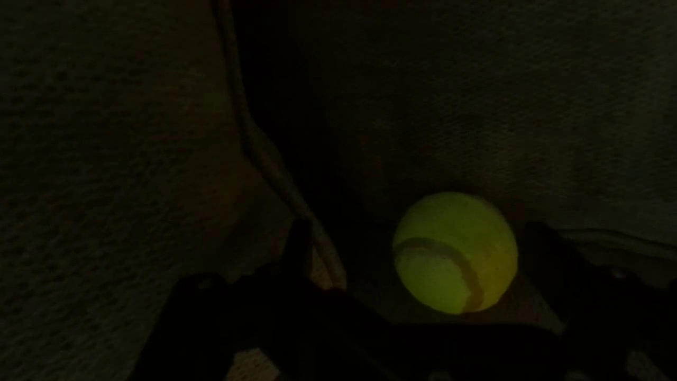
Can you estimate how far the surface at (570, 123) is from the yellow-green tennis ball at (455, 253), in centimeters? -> Approx. 7.6 centimeters.
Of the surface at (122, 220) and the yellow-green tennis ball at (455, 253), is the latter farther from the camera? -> Yes.
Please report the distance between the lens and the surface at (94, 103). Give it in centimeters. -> Approx. 10.4 centimeters.
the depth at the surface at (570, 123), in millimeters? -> Approx. 169 millimeters.
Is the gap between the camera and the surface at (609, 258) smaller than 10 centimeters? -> No.
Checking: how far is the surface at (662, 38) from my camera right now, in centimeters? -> Approx. 14.5 centimeters.
